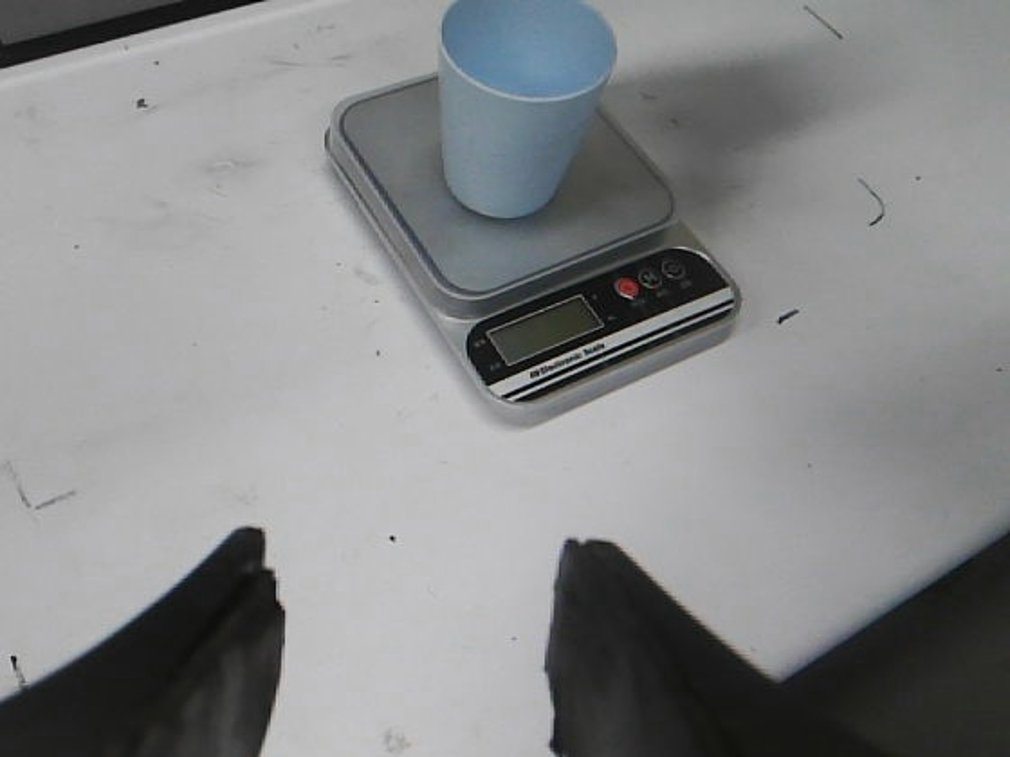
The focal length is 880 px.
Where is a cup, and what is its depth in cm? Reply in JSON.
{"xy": [527, 63], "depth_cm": 40.7}
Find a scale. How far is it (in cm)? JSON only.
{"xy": [563, 301], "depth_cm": 42.6}
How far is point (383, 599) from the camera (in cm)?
36.2
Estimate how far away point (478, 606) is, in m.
0.364
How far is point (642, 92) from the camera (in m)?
0.548
